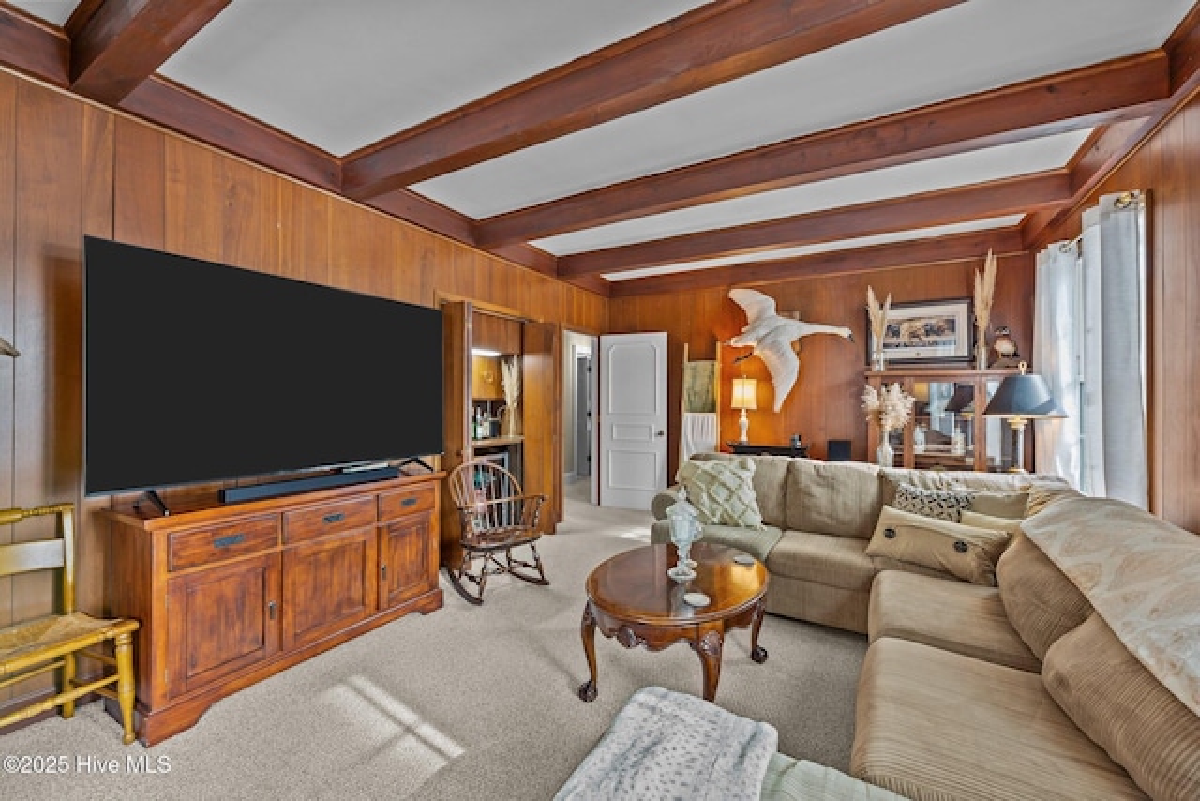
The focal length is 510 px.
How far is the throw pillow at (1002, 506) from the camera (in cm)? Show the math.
Endpoints: (971, 504), (1026, 504)
Physical size ~ 29.7 cm
Size in the image = 1026 - 971 = 55 px
Depth = focal length * physical size / size in the image = 510 * 29.7 / 55 = 275.4 cm
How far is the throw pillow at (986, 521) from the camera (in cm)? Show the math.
Endpoints: (960, 517), (1018, 527)
Physical size ~ 30.3 cm
Size in the image = sqrt((1018 - 960)**2 + (527 - 517)**2) = 59 px
Depth = focal length * physical size / size in the image = 510 * 30.3 / 59 = 261.9 cm
